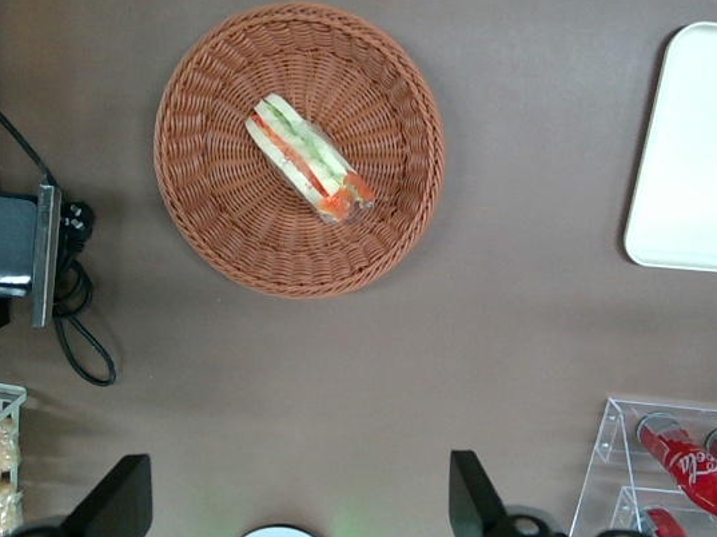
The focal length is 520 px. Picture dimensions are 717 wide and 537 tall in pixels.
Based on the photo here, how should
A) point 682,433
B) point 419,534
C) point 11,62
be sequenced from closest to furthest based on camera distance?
1. point 11,62
2. point 682,433
3. point 419,534

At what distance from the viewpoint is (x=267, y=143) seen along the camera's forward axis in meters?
0.498

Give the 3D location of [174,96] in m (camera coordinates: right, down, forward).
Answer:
(-0.183, -0.171, 0.517)

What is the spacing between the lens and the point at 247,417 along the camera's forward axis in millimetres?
654

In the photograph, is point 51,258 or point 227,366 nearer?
point 51,258

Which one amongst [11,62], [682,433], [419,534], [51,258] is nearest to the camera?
[51,258]

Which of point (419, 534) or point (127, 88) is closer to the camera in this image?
point (127, 88)

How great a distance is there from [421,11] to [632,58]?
0.771 ft

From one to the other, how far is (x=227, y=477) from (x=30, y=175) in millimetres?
432

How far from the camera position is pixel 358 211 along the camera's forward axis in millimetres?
573

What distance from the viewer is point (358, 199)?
503 millimetres

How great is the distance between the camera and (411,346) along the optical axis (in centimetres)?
62.9

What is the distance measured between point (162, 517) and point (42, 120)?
51.0cm

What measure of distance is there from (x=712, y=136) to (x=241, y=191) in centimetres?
52.8

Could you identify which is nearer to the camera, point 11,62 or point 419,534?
point 11,62

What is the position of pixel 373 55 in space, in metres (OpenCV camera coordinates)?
(0.015, -0.212, 0.509)

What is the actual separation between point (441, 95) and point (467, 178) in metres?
0.096

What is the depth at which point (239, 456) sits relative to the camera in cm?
66.7

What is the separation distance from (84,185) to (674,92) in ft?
2.172

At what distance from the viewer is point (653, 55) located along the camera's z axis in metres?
0.544

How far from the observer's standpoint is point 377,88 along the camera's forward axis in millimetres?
536

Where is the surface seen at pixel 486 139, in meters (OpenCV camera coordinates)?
(0.143, -0.144, 0.569)

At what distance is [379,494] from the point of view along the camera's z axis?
0.679m
